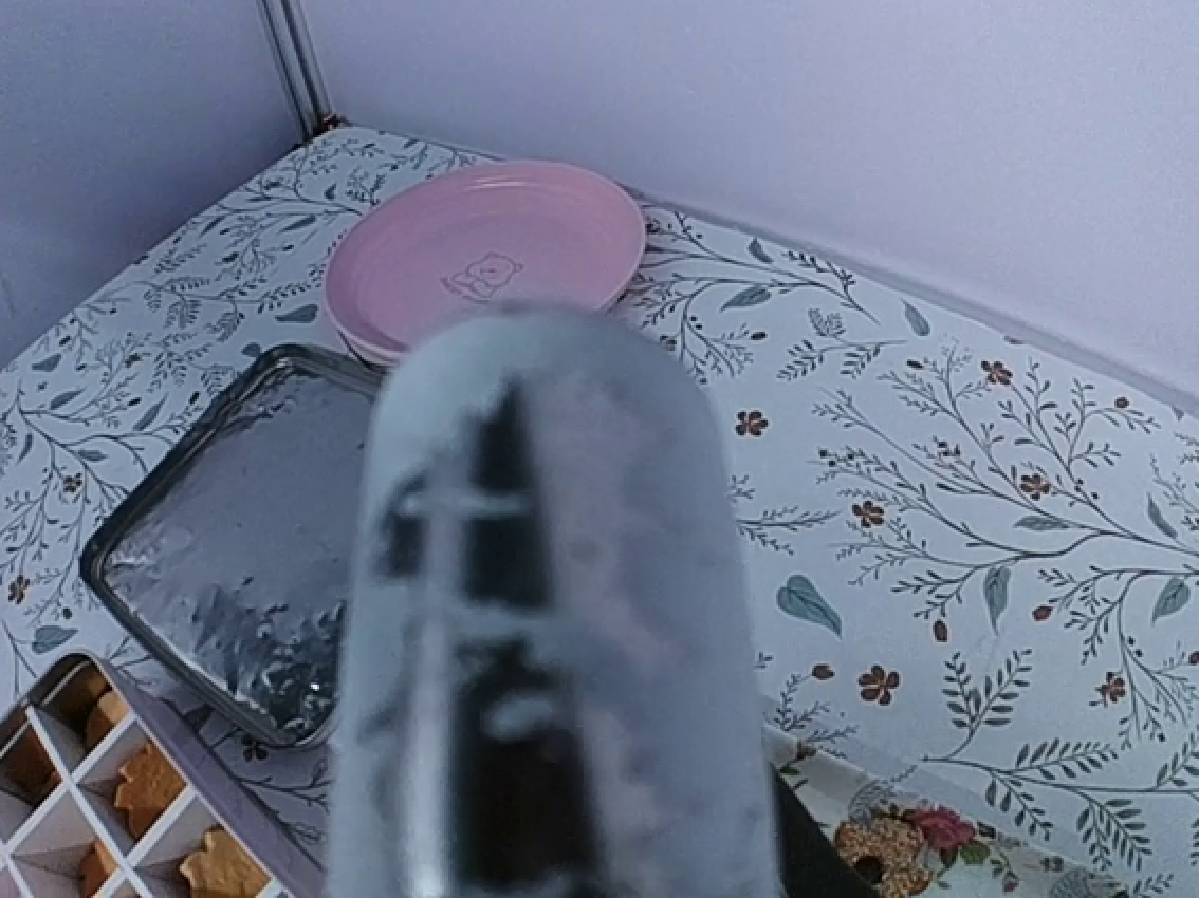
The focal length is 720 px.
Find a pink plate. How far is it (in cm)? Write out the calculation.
Position in the image: (478, 237)
Opposite edges: (327, 292), (638, 211)
Size in the image = sqrt((638 - 327)^2 + (292 - 211)^2) = 321 px
Physical size ≈ 19.6 cm
Distance = focal length * physical size / size in the image = 720 * 19.6 / 321 = 44.0 cm
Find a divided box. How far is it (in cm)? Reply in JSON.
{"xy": [91, 793], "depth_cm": 19.5}
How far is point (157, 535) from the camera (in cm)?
32.5
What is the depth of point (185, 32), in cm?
53.6
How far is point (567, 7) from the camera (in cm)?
44.0
